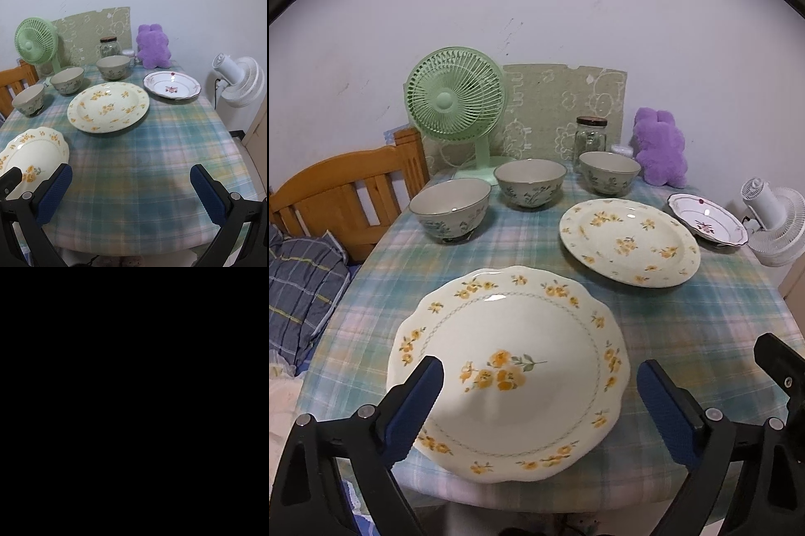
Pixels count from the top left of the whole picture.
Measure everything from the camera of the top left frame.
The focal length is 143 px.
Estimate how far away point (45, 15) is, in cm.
45.4
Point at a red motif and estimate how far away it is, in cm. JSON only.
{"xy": [171, 90], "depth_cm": 42.3}
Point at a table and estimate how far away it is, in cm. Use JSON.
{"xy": [155, 162], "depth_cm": 25.3}
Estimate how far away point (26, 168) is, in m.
0.243
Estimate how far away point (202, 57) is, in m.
0.651
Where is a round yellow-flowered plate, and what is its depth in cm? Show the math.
Location: (109, 107)
Edges: (67, 116), (149, 97)
Size in pixels = √((149 − 67)² + (116 − 97)²) = 84 px
True size ≈ 20.5 cm
Depth = focal length × true size / size in pixels = 143 × 20.5 / 84 = 34.9 cm
